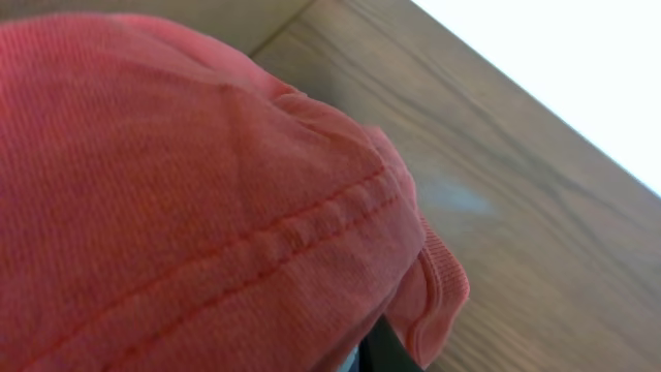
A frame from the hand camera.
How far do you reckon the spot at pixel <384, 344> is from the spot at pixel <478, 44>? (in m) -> About 0.439m.
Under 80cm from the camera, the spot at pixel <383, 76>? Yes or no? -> Yes.
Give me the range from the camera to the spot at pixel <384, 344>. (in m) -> About 0.062m.
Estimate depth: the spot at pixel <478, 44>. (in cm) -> About 41.1cm.
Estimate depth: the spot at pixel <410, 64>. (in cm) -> About 37.8cm.
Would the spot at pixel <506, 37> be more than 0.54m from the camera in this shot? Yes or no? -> No.
